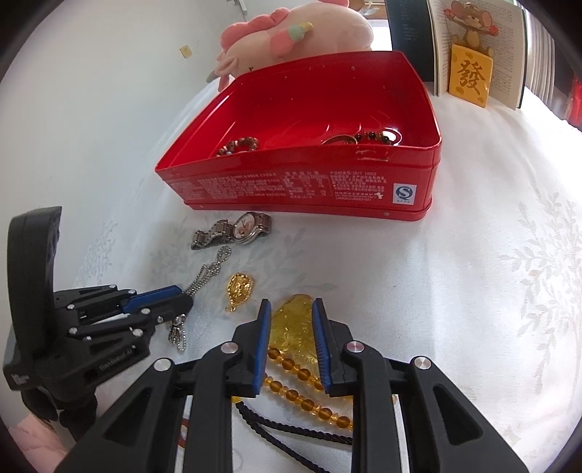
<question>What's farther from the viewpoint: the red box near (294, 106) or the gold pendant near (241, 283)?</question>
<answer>Probably the red box.</answer>
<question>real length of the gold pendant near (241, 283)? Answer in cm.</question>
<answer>3.0 cm.</answer>
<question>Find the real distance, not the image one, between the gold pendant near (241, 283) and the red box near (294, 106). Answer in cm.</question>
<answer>~27.1 cm</answer>
